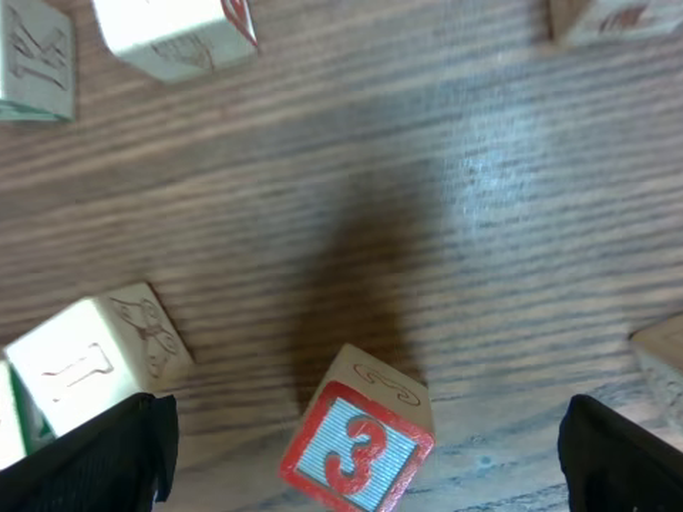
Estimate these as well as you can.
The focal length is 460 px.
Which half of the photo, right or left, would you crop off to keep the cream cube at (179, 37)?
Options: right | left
right
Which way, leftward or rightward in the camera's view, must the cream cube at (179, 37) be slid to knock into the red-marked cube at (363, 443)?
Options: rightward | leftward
rightward
